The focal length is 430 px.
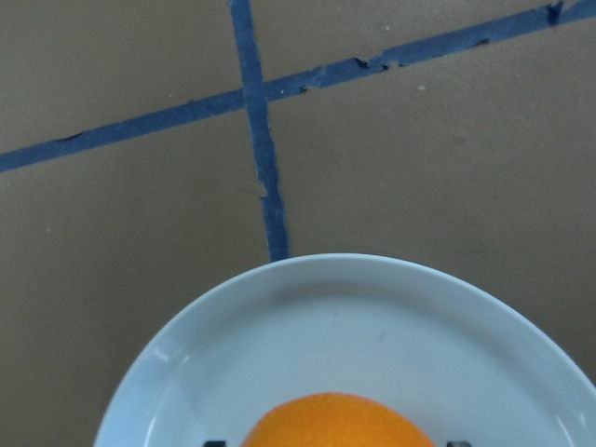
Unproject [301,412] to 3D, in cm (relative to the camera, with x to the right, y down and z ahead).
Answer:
(0.1, 6.0, 13.5)

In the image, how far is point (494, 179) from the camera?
167 millimetres

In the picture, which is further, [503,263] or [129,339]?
[129,339]

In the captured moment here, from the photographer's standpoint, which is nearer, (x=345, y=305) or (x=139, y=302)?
(x=345, y=305)

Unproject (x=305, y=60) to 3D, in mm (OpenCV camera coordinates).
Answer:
(3, -72, 192)

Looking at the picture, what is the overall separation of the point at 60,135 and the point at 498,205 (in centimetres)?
20.4

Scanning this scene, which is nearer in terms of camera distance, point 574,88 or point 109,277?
point 574,88

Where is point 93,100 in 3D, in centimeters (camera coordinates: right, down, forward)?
(-10.2, -6.0, 21.3)

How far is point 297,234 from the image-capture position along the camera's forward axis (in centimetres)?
18.0

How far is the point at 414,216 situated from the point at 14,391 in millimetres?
194

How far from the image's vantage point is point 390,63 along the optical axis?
18.3 centimetres

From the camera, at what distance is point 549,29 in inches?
6.75

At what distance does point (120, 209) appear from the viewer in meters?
0.20

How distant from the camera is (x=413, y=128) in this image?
177 millimetres

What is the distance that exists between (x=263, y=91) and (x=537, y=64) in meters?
0.11

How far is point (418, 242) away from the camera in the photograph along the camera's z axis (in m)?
0.17

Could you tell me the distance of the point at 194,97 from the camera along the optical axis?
201 mm

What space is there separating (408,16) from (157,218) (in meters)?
0.14

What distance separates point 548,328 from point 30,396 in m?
0.22

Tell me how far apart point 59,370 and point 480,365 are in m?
0.18

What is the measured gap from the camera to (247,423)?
167 millimetres
